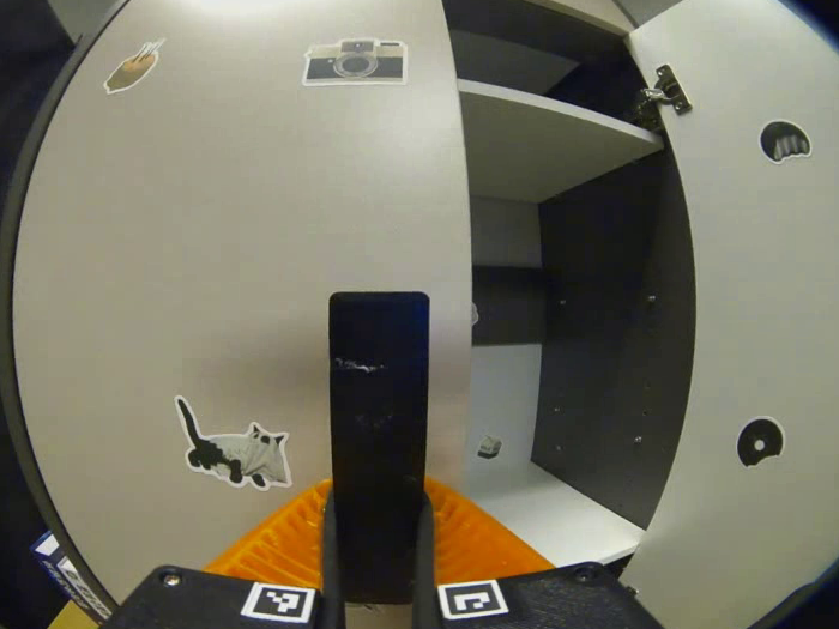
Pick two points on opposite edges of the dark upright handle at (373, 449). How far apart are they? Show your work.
True size ≈ 2.9 cm
Edges: (331, 449), (426, 449)
Size in pixels = 426 − 331 = 95 px
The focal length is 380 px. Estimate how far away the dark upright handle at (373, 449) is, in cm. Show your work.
Depth = focal length × true size ÷ size in pixels = 380 × 2.9 ÷ 95 = 11.6 cm
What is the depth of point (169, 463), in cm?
16.0
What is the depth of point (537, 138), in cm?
29.5
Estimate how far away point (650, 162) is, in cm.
27.1
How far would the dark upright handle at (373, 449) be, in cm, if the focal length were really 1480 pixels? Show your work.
Depth = focal length × true size ÷ size in pixels = 1480 × 2.9 ÷ 95 = 45.2 cm
